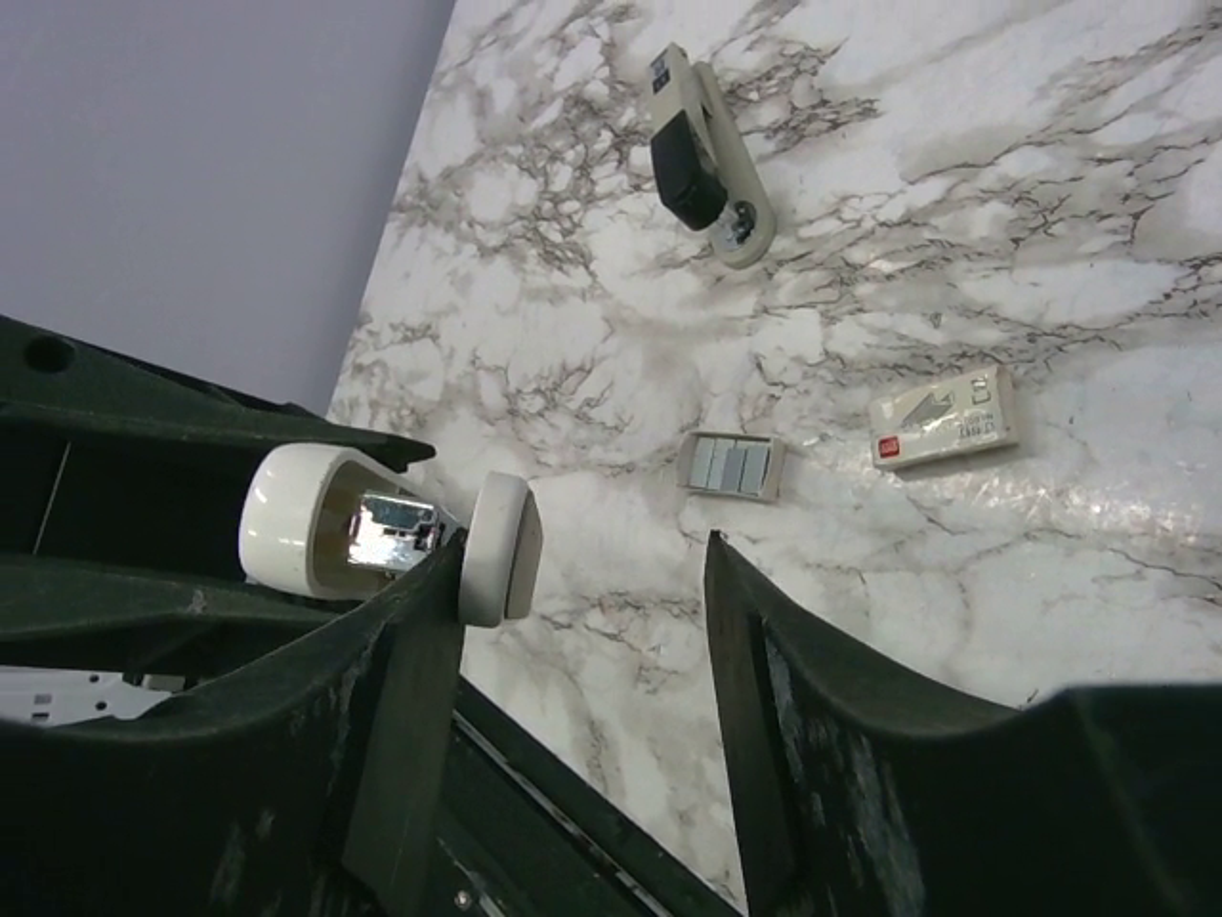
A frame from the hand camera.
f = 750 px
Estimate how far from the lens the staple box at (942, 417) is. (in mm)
About 295 millimetres.

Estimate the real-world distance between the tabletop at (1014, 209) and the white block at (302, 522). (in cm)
About 31 centimetres.

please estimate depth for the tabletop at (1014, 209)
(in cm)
About 31 centimetres.

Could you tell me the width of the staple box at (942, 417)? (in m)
About 0.03 metres.

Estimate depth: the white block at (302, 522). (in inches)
About 5 inches.

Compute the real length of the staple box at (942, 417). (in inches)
About 2 inches.

